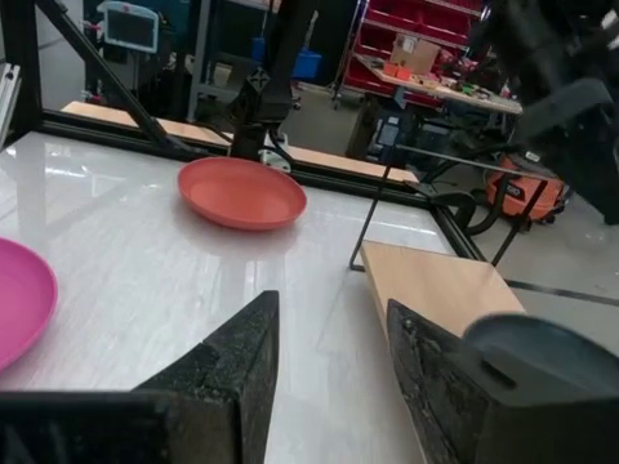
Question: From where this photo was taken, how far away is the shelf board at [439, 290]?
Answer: 500 mm

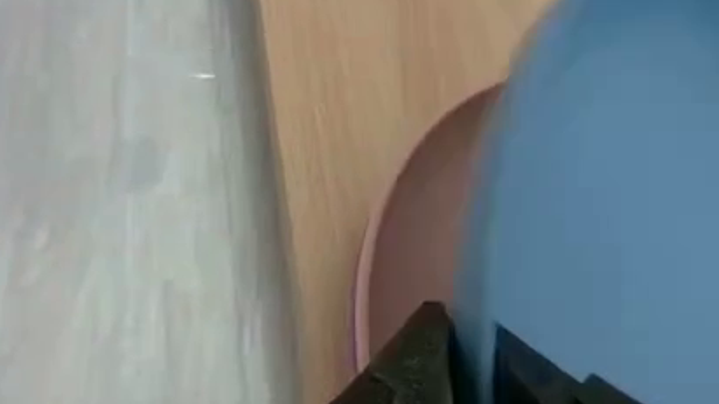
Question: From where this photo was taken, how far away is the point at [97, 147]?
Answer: 235 mm

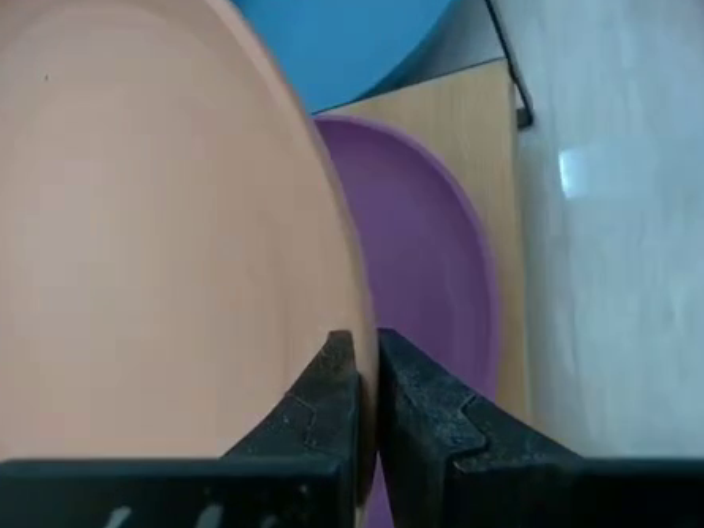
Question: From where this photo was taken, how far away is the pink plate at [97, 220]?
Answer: 142 mm

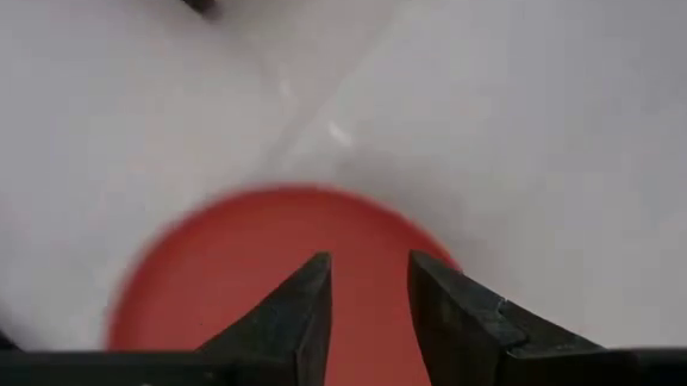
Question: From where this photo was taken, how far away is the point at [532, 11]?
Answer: 213 mm

